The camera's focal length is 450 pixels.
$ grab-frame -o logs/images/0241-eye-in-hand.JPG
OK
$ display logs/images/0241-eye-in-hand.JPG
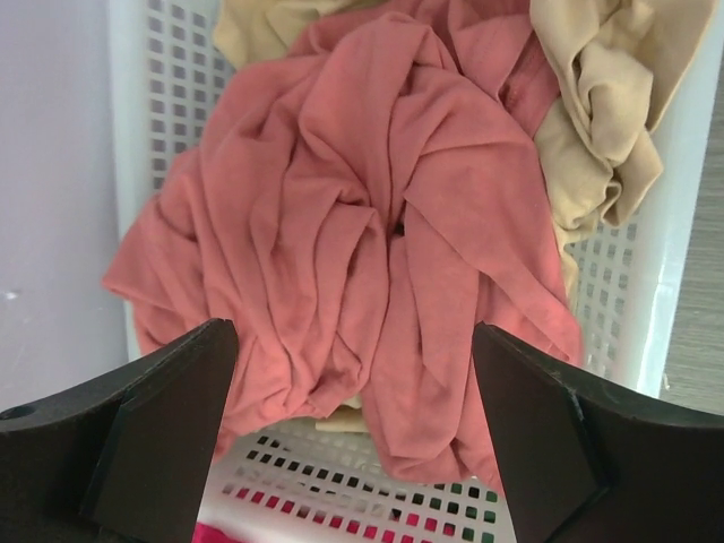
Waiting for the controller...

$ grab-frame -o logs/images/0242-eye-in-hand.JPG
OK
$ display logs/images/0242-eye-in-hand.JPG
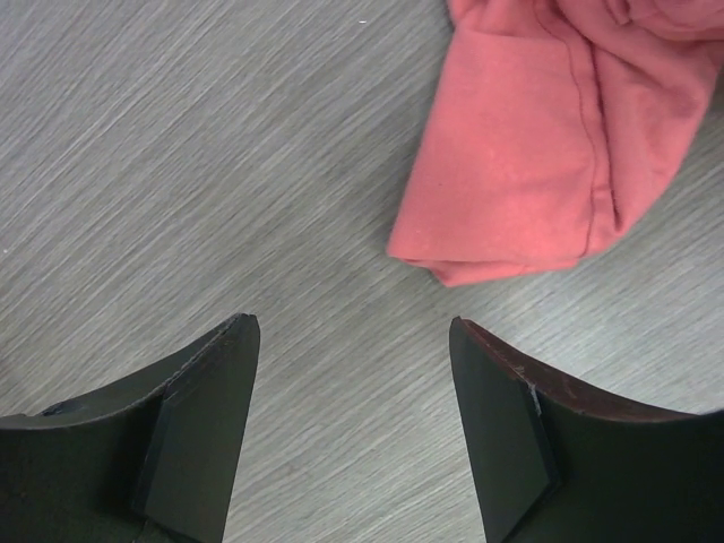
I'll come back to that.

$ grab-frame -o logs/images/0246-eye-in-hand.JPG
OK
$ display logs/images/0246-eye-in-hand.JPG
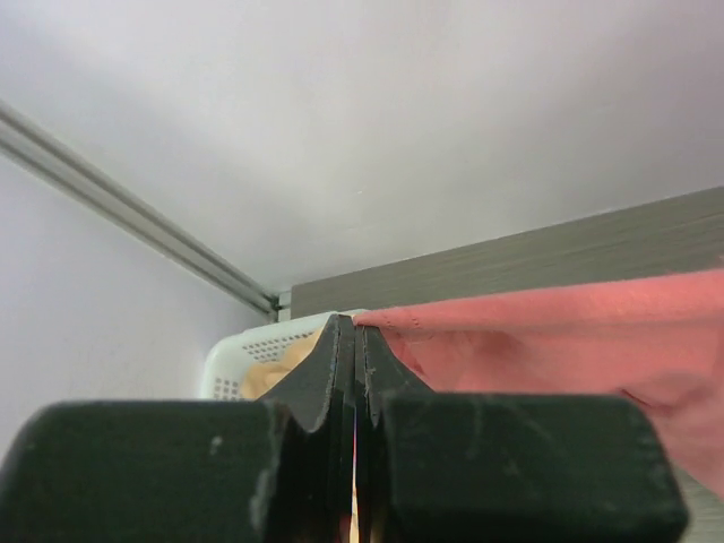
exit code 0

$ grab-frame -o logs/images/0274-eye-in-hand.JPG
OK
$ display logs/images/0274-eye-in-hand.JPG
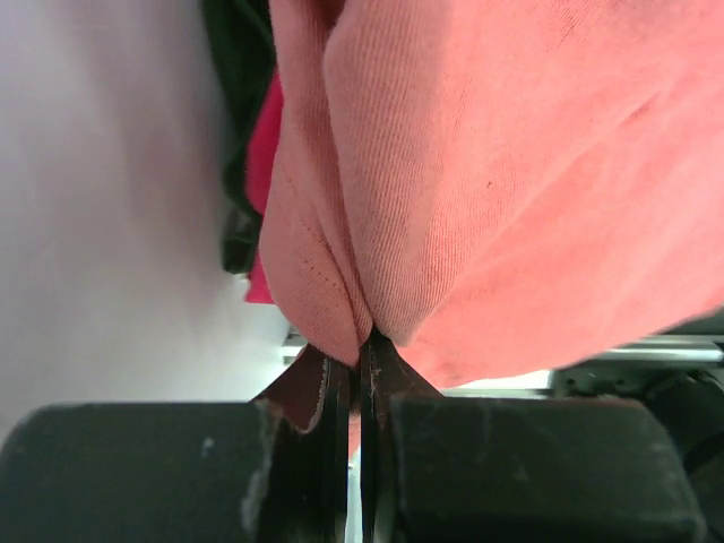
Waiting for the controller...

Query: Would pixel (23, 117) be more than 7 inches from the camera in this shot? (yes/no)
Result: No
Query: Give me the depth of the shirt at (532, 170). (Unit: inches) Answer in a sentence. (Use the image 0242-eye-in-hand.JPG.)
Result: I'd estimate 7.1 inches.
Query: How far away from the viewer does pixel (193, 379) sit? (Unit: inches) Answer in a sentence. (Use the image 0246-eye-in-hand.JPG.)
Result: Its depth is about 22.7 inches.
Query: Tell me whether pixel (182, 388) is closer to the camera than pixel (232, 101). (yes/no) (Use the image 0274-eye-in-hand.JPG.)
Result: Yes
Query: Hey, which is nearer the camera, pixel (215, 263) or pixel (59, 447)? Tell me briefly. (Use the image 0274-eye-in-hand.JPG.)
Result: Should be pixel (59, 447).
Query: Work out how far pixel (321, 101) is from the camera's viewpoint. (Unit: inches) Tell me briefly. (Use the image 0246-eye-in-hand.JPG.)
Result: Approximately 15.9 inches.
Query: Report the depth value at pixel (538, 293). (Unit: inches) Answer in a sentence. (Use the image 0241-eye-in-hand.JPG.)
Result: Its depth is about 7.8 inches.
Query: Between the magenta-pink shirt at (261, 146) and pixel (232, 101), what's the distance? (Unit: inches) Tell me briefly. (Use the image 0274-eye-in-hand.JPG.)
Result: Somewhere around 1.4 inches.
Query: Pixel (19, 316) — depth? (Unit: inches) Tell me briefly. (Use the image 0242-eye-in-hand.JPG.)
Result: 10.5 inches from the camera.
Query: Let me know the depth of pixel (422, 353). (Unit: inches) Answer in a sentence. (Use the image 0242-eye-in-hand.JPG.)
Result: The depth is 8.8 inches.
